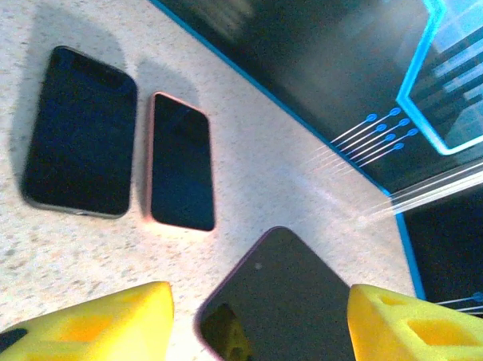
> If the black phone located at (x=80, y=131) and the pink-rimmed phone located at (x=182, y=163) are sorted by x with reverse=False, which ends up last, the pink-rimmed phone located at (x=182, y=163) or the black phone located at (x=80, y=131)?
the pink-rimmed phone
> To pass between the pink-rimmed phone located at (x=182, y=163) and the black phone located at (x=80, y=131) without going around either, which side of the black phone located at (x=80, y=131) should the fingers skim past, left or right?
right
